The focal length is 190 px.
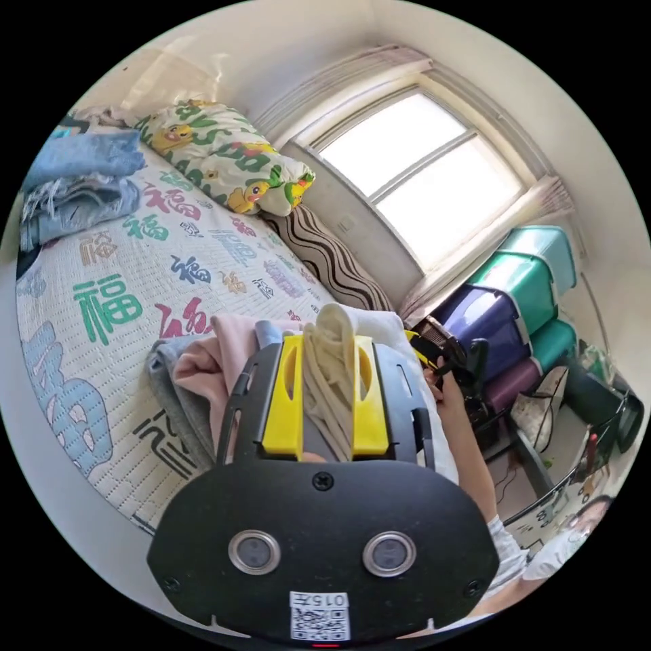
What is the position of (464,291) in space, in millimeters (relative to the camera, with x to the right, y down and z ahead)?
(958, -292, 1118)

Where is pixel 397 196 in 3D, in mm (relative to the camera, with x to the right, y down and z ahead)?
(660, -1298, 1470)

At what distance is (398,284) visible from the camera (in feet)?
4.837

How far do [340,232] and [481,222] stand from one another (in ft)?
4.497

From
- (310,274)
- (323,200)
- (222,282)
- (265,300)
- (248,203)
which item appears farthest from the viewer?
(323,200)

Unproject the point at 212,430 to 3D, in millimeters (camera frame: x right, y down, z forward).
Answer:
(-132, 112, 178)

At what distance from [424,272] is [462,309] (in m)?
0.514

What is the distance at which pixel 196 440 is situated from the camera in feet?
0.599

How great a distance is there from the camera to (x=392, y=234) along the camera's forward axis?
1401mm

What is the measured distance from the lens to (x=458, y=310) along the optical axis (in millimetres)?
1057

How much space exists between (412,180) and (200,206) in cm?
183.4

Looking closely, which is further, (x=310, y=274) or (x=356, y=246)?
(x=356, y=246)

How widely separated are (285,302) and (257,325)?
41.0 cm

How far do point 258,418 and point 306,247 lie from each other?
1217 millimetres

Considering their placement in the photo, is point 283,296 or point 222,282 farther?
point 283,296

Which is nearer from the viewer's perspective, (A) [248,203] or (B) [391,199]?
(A) [248,203]

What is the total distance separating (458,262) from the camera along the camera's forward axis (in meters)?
1.155

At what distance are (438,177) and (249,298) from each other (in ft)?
6.867

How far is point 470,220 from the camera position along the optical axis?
134.3 cm

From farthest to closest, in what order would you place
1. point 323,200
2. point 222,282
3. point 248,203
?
point 323,200 > point 248,203 > point 222,282

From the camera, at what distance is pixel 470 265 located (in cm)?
113.4

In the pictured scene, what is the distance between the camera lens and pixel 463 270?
45.50 inches

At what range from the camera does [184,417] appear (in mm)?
185
